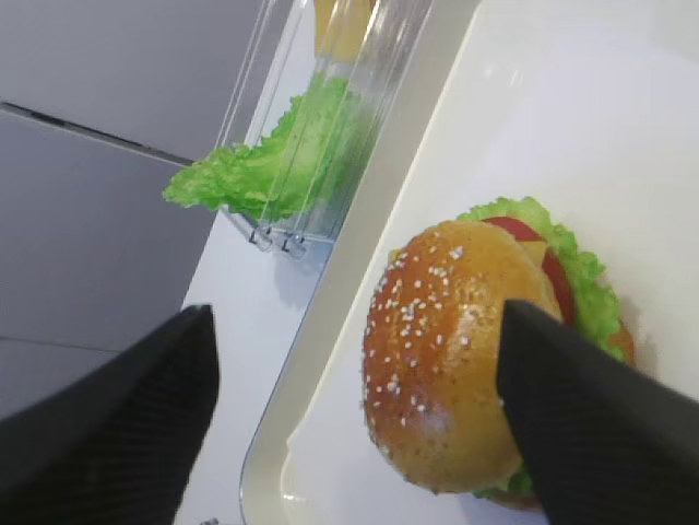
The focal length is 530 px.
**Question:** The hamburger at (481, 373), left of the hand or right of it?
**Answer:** right

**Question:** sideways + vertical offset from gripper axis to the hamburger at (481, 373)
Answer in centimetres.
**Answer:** right by 3.6 centimetres and down by 2.1 centimetres

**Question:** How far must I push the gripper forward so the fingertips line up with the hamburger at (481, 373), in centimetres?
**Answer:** approximately 2.5 centimetres

